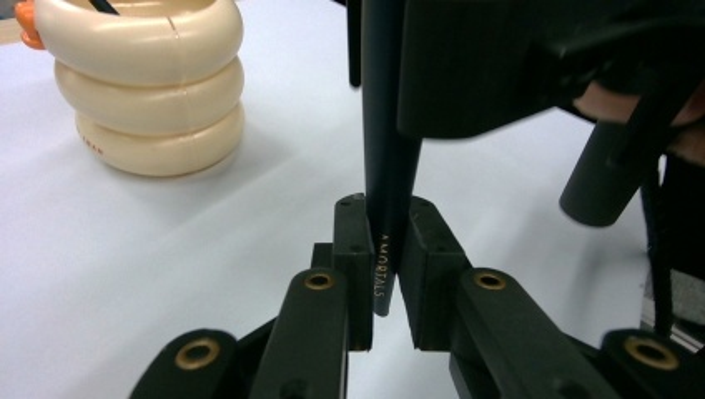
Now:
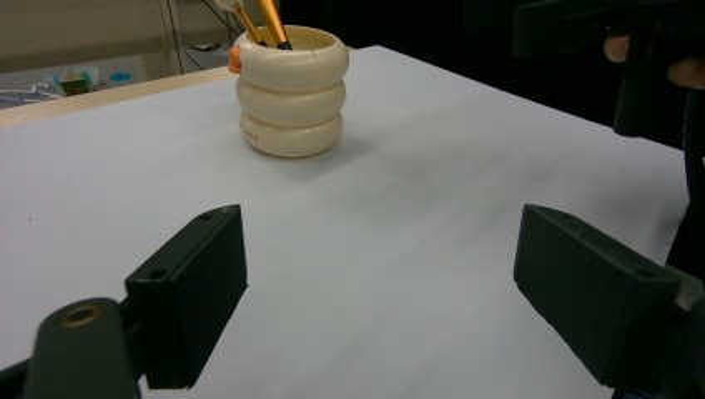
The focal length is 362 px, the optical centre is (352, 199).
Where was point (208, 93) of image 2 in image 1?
[41, 61]
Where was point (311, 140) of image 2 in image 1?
[192, 152]
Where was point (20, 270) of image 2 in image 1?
out of view
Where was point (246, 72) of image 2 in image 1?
[57, 51]
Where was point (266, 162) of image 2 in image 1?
[124, 184]
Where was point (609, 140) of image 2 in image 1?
[565, 130]
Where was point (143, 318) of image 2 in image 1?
on the gripper
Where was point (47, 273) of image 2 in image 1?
out of view
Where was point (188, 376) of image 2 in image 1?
on the gripper
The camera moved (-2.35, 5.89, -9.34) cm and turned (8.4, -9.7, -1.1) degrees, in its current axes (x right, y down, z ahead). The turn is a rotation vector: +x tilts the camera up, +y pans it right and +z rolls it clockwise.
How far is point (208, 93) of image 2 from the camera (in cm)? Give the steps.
Same point in image 1: (41, 61)
Lens distortion: small
With the camera's turn undone = (41, 61) rotated by (-8.4, 9.7, 1.1) degrees = (146, 126)
Disparity in x = 146 - 208 = -62 px
Pixels from centre = 146 - 352 = -206 px
Depth = (focal length * move right - pixels from centre * move ahead) / disparity = (362 * (-2.35) - (-206) * (-9.34)) / (-62) = (-850.7 - 1924.04) / (-62) = -2774.74 / (-62) = 44.8 cm
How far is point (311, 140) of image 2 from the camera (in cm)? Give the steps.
Same point in image 1: (192, 152)
Lens distortion: small
With the camera's turn undone = (192, 152) rotated by (-8.4, 9.7, 1.1) degrees = (262, 204)
Disparity in y = 204 - 140 = 64 px
Pixels from centre = 204 - 199 = 5 px
Depth = (focal length * move down - pixels from centre * move ahead) / disparity = (362 * 5.89 - 5 * (-9.34)) / 64 = (2132.18 - (-46.7)) / 64 = 2178.88 / 64 = 34.0 cm
